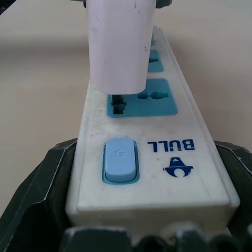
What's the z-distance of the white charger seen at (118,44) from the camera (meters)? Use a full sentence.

The distance between the lens and the white charger seen at (118,44) is 0.068 m.

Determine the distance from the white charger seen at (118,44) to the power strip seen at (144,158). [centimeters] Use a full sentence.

The segment joining the white charger seen at (118,44) and the power strip seen at (144,158) has a length of 4.0 cm.

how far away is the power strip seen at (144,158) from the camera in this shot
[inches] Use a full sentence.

The z-distance from the camera to the power strip seen at (144,158) is 3.0 in.

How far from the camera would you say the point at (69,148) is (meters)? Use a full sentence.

Seen from the camera, the point at (69,148) lies at a depth of 0.079 m.

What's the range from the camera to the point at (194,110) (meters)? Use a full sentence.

From where the picture was taken, the point at (194,110) is about 0.094 m away.

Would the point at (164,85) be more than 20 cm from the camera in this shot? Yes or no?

no

